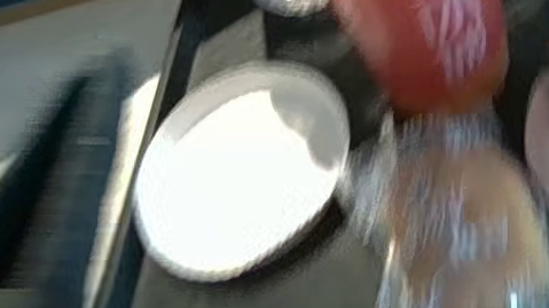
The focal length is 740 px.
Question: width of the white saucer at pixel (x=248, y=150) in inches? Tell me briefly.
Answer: Close to 4.5 inches.

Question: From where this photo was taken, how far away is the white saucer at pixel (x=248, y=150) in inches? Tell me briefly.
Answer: Its depth is about 14.1 inches.

